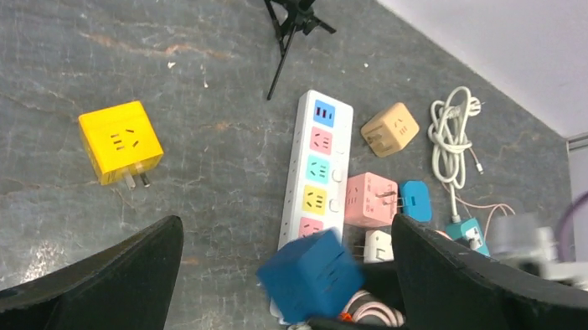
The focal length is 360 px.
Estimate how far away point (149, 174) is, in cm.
40.3
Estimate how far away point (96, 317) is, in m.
0.082
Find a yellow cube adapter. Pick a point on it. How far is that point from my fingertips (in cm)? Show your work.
Where the fingertips would meet: at (285, 223), depth ≈ 14.9 cm
Yellow cube adapter: at (121, 141), depth ≈ 33.9 cm
Ahead = object depth − fingertip depth = 33.9 − 14.9 = 19.0 cm
Right of the fingertips ≈ -15.8 cm
Down from the fingertips ≈ -5.4 cm
Straight-line distance = √(ahead² + right² + down²) = √(19.0² + (-15.8)² + (-5.4)²) = 25.3 cm
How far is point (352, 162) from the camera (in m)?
0.546
